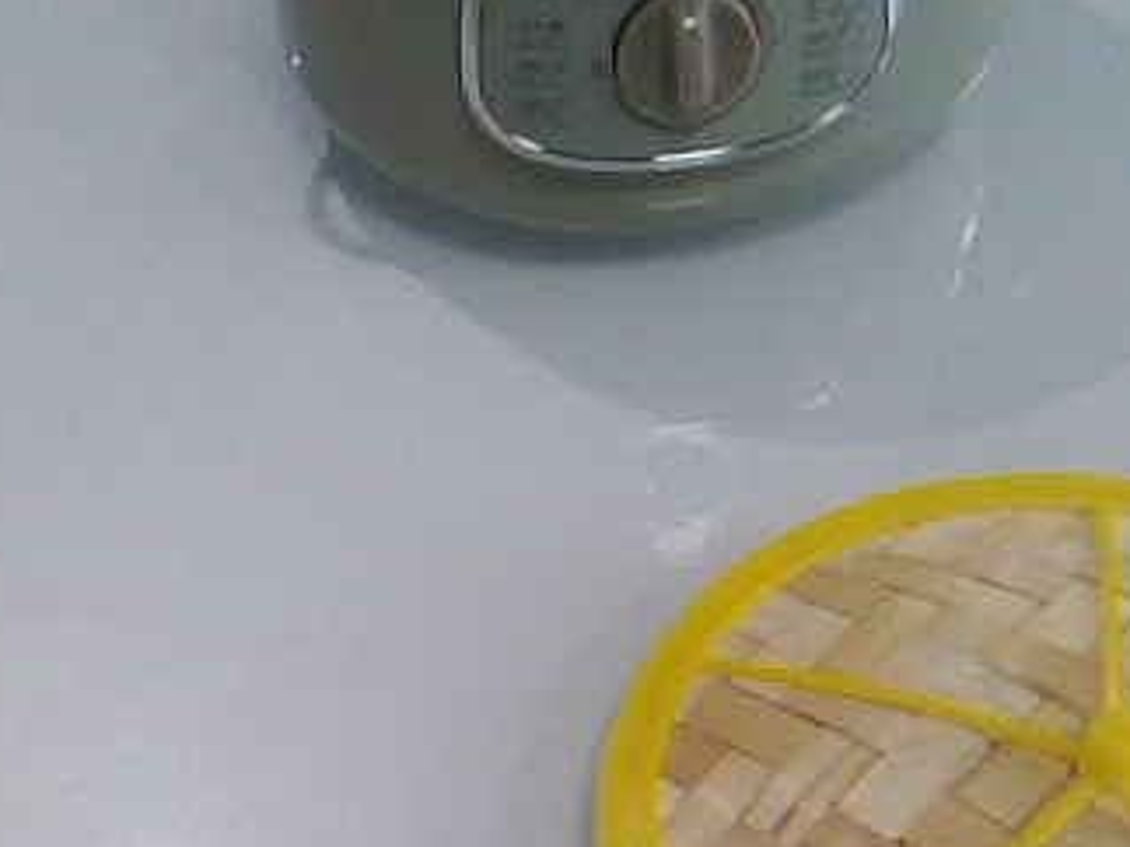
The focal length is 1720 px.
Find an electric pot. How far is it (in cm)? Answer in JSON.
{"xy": [659, 36], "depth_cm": 47.1}
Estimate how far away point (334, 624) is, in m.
0.478
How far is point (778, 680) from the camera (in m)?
0.420
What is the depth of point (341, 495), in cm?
50.8
